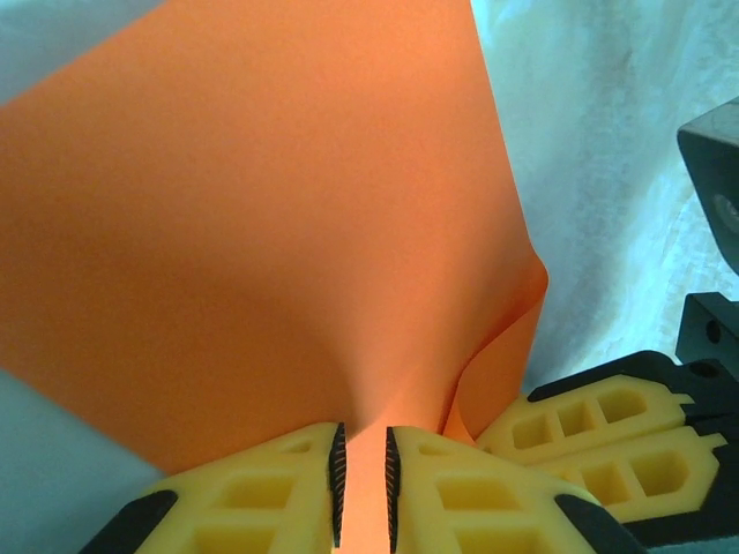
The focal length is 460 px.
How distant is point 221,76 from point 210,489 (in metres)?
0.059

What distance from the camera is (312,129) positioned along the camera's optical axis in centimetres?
7.4

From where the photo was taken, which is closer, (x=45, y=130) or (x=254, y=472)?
(x=45, y=130)

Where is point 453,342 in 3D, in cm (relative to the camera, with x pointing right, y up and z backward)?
(2.3, -1.5, -11.5)

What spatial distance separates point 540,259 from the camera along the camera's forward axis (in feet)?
0.445

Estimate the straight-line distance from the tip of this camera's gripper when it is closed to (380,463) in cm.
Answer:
1.7

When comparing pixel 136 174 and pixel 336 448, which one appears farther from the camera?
pixel 336 448

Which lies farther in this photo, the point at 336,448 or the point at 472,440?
the point at 472,440

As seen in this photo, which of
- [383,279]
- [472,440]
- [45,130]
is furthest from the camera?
[472,440]

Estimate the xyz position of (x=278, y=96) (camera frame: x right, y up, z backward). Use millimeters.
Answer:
(-13, 28, -69)

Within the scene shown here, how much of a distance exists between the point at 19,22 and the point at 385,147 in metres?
0.055

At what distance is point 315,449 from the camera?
7.8 centimetres

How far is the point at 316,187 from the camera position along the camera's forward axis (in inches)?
3.02

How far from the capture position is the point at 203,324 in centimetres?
6.9

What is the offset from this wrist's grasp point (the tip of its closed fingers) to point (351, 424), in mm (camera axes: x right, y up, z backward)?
(-3, 4, -3)

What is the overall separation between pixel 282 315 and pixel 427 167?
43mm

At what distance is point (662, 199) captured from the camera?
0.197 metres

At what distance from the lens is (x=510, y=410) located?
0.131 meters

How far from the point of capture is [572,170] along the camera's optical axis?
13.5 cm

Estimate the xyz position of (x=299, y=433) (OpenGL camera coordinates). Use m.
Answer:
(-0.012, -0.028, -0.084)

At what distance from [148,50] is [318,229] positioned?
36mm

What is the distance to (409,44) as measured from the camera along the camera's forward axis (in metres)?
0.083

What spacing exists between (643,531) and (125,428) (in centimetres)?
9.6

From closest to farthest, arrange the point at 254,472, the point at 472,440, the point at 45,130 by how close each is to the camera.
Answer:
1. the point at 45,130
2. the point at 254,472
3. the point at 472,440

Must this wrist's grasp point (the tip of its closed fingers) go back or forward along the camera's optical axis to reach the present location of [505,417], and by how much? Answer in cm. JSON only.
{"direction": "forward", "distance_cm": 3.6}

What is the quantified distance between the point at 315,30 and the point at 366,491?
0.096 metres

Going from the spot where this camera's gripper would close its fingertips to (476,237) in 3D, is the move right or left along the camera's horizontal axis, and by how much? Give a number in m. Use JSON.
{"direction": "right", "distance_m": 0.027}
